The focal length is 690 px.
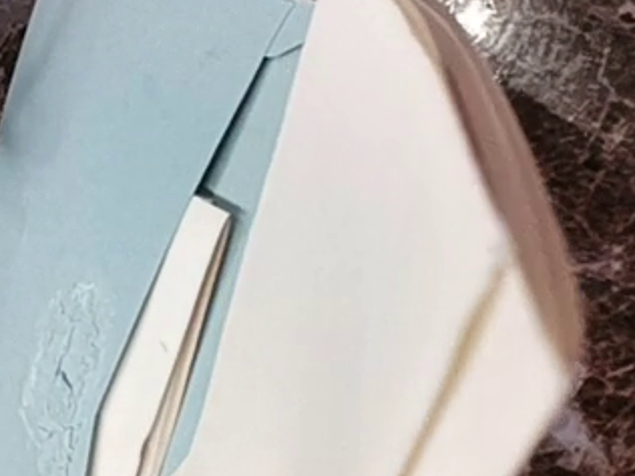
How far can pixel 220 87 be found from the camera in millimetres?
146

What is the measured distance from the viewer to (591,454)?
10.3 centimetres

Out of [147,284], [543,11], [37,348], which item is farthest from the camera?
[37,348]

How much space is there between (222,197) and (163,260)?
0.070ft

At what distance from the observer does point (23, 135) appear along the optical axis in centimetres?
19.0

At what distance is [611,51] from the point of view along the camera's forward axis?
0.340ft

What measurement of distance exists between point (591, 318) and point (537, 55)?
0.045 metres

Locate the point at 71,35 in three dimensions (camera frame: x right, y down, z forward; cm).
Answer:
(-6.8, -5.8, 17.9)

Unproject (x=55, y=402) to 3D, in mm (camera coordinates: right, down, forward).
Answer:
(-72, 45, 177)

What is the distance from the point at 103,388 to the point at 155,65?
0.266 ft

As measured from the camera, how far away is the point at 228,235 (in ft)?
0.469

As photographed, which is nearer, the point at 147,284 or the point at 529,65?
the point at 529,65

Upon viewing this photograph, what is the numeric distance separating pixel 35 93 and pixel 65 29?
2.1cm

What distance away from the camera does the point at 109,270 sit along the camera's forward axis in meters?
0.164

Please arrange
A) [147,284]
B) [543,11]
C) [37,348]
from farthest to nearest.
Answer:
[37,348] > [147,284] > [543,11]

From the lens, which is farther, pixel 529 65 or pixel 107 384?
pixel 107 384

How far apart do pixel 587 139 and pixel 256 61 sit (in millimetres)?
70

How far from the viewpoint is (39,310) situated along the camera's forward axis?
181 millimetres

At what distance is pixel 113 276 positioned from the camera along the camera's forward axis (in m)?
0.163

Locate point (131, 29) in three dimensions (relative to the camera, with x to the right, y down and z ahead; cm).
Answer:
(-4.6, -5.3, 16.4)

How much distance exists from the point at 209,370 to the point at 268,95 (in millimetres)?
59

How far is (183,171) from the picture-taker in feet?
0.494
